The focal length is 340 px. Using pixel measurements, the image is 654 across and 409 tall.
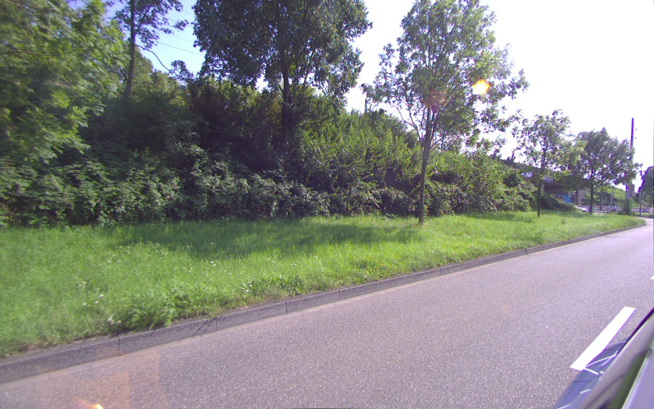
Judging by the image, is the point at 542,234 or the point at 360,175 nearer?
the point at 542,234

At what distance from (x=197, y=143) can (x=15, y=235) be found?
26.1 feet

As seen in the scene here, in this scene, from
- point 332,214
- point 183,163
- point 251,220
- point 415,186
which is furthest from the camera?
point 415,186

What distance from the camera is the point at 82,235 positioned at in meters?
7.54

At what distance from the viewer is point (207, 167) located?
12614mm

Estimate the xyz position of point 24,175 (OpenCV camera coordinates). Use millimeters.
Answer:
(-7971, -650, 9040)

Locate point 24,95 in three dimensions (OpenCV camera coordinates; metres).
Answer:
(-5.55, -1.89, 6.30)

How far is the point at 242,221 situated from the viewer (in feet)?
37.2

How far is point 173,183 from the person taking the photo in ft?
38.3

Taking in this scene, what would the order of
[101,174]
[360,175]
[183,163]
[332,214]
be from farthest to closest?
[360,175] → [332,214] → [183,163] → [101,174]

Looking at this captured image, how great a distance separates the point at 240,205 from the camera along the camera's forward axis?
12.1 m

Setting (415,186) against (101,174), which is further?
(415,186)

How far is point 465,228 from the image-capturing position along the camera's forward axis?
14291 mm

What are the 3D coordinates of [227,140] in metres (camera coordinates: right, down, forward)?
(-4.46, -2.73, 15.86)

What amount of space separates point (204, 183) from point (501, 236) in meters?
10.5

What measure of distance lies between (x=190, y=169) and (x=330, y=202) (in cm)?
587

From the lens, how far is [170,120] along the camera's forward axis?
12.2 m

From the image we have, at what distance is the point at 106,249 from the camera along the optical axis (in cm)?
711

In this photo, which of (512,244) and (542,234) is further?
(542,234)

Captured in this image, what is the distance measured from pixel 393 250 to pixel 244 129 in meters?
10.0

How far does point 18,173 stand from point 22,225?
1.51 m

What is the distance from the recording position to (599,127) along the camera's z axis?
32.6 meters

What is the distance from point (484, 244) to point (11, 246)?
37.5 ft
